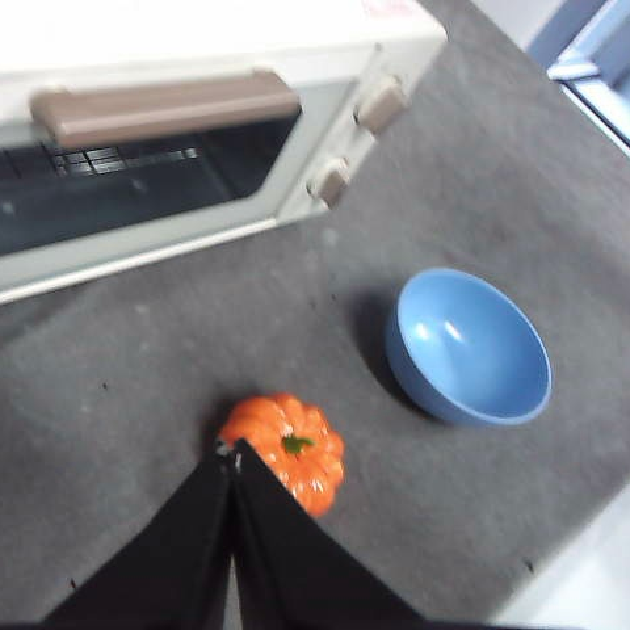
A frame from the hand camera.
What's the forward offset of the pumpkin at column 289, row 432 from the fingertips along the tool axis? about 8.4 inches
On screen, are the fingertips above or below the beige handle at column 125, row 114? below
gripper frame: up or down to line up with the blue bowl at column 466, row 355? down
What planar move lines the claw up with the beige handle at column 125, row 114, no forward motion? 1.9 inches to the left; 2.5 inches up
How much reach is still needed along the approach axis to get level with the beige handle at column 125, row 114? about 6.3 inches
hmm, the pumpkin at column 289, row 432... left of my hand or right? right
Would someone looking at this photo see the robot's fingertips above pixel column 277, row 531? yes
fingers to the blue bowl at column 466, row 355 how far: about 17.4 inches
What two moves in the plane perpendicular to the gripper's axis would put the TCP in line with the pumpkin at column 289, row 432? 1.4 inches to the right; 5.1 inches down
